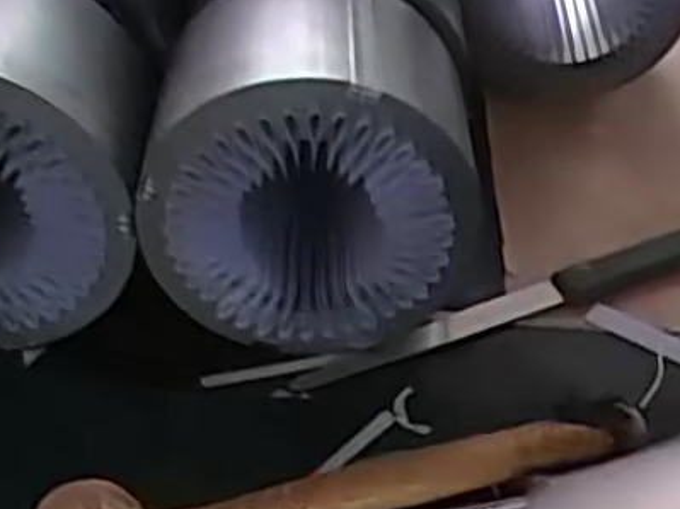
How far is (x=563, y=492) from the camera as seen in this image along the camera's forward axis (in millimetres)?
257

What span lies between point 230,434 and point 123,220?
111 mm

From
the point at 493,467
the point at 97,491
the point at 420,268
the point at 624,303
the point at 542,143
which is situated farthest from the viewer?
the point at 542,143

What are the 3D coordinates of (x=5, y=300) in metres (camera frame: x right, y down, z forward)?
(-0.159, 0.022, 0.534)

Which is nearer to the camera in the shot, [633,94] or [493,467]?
[493,467]

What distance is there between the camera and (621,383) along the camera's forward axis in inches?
21.94

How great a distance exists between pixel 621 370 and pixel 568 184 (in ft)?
0.560

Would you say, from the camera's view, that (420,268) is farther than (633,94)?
No

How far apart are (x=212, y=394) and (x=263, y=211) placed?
98mm

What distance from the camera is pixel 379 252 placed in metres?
0.519

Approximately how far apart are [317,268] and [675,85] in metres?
0.317

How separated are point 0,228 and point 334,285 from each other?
0.510 feet

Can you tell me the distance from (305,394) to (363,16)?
18.8 centimetres

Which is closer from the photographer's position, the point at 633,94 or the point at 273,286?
the point at 273,286

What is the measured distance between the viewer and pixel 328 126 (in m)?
0.472

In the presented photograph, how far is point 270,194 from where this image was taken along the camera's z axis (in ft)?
1.627

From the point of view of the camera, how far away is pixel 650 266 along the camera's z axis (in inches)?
23.90

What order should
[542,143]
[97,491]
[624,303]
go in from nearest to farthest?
[97,491], [624,303], [542,143]

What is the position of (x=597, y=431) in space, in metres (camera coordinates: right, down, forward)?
(0.115, 0.079, 0.486)

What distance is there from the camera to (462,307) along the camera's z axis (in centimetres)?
59.1

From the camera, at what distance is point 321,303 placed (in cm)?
54.4

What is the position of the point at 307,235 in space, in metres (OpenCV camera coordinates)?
(-0.015, -0.009, 0.513)

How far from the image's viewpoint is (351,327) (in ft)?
1.814
